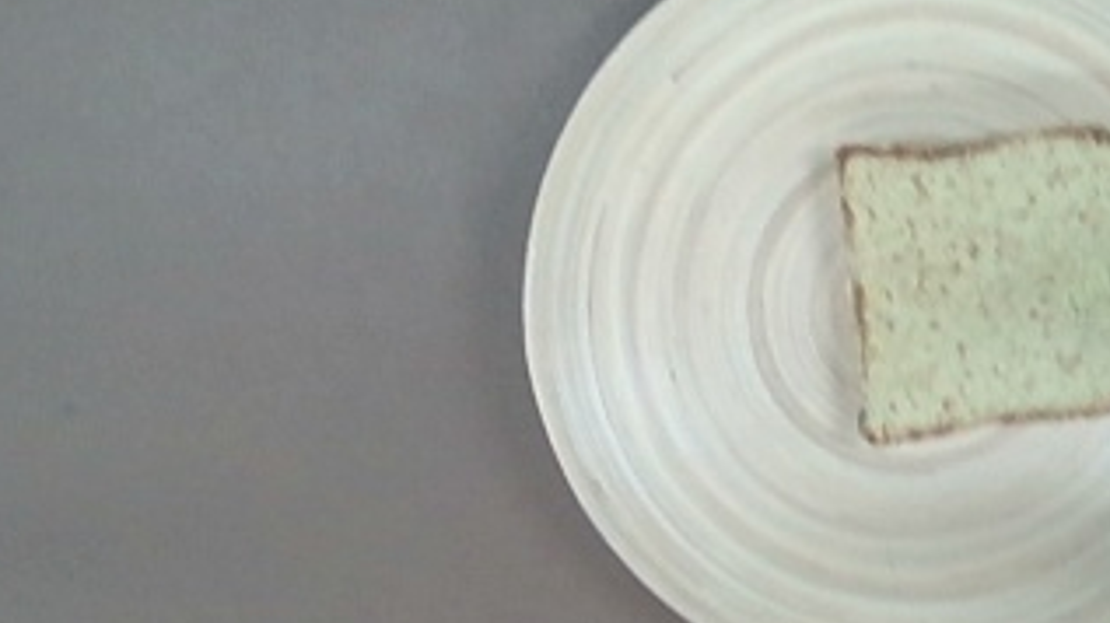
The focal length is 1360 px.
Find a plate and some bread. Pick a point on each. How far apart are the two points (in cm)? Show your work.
Plate: pixel (975, 561), depth ~ 55.6 cm
Bread: pixel (1045, 274), depth ~ 51.8 cm
Gap in the image plane ~ 11.4 cm
Depth gap = 55.6 - 51.8 = 3.8 cm
Straight-line distance = sqrt(gap in the image plane**2 + depth gap**2) = sqrt(11.4**2 + 3.8**2) = 12.0 cm
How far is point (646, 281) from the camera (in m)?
0.539
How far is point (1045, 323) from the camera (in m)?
0.523
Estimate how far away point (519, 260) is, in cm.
56.4
